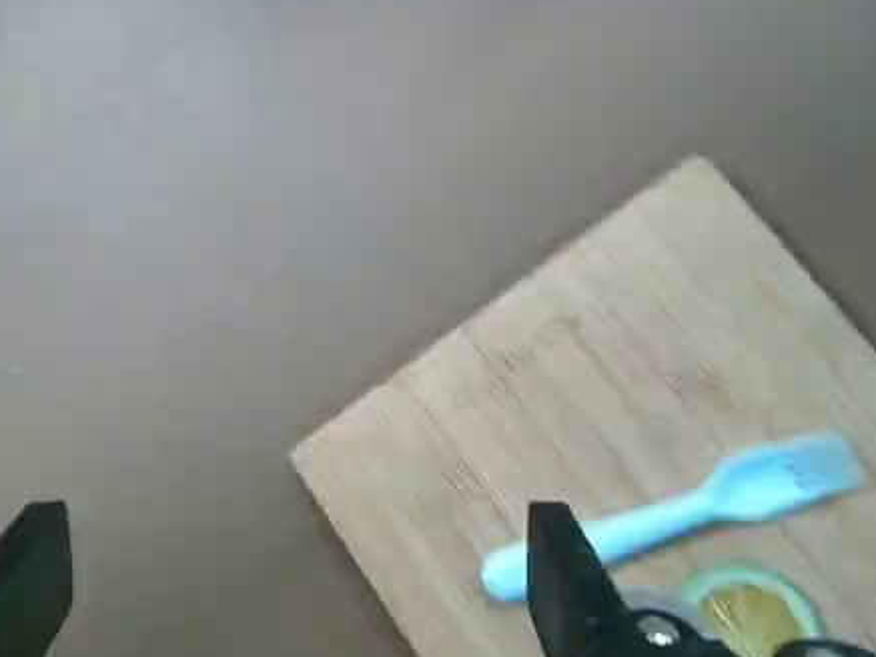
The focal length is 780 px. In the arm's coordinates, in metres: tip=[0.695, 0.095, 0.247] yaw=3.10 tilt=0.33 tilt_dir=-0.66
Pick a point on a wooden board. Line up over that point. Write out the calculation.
Wooden board: at (616, 393)
Where the gripper would land: (456, 382)
Gap right in the image ≈ 0.071 m
Gap up in the image ≈ -0.003 m
Image right, in the arm's axes = (cos(yaw), sin(yaw)) = (cos(3.10), sin(3.10)) = (-0.999, 0.042)
Image up, in the arm's axes = (-sin(yaw), cos(yaw)) = (-0.042, -0.999)
Move = gap right × image right + gap up × image up = 0.071 × (-0.999, 0.042) + (-0.003) × (-0.042, -0.999) = (-0.071, 0.006) m
Target = tip + move = (0.695, 0.095) + (-0.071, 0.006) = (0.624, 0.101) m
Distance to move = √((-0.071)² + 0.006²) = 0.071 m
Lined up before moving (within 0.02 m)? 0.071 ≥ 0.02, so no
